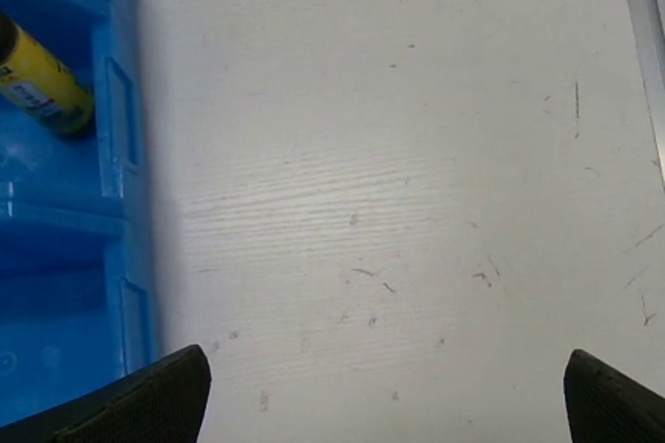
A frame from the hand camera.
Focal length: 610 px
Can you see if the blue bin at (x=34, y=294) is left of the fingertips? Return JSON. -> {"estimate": true}
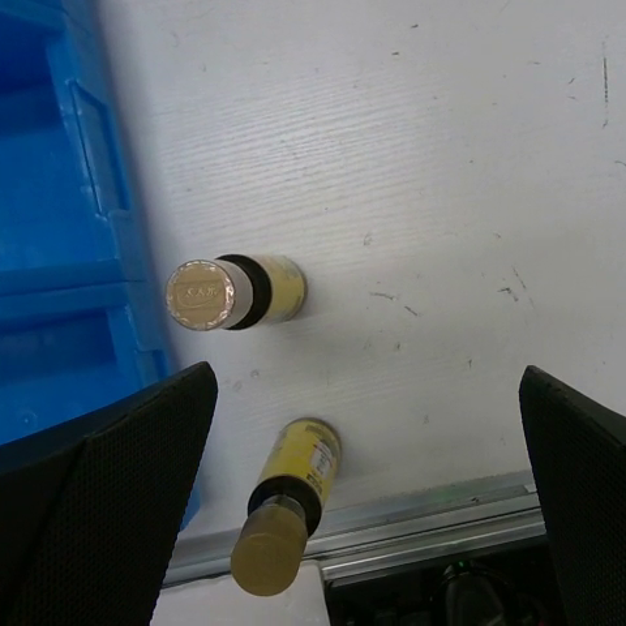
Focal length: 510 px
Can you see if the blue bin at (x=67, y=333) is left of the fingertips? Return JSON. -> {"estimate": true}
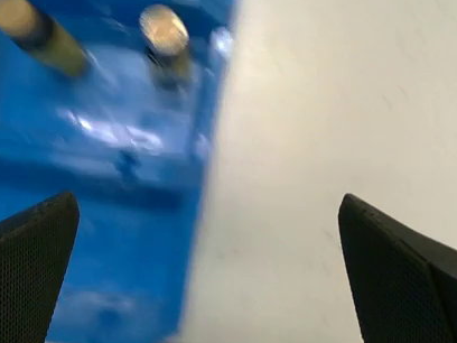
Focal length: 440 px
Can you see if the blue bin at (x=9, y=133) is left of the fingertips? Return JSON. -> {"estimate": true}
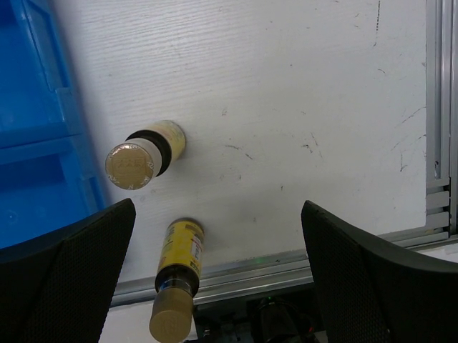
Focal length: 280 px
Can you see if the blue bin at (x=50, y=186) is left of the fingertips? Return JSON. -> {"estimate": true}
